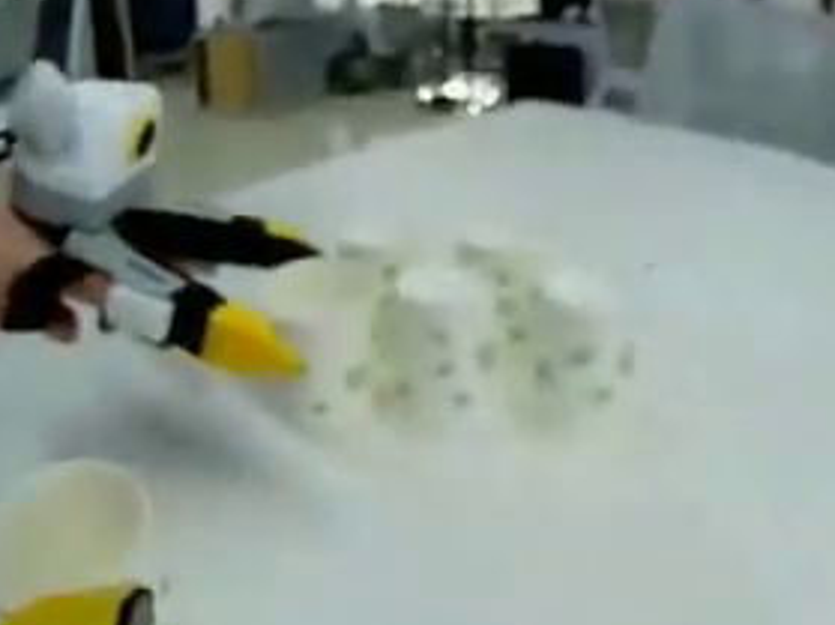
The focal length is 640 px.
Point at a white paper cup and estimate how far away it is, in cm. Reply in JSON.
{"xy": [324, 297], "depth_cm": 33.1}
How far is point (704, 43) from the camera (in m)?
1.04
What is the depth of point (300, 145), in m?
3.92
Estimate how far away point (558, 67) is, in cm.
416.8
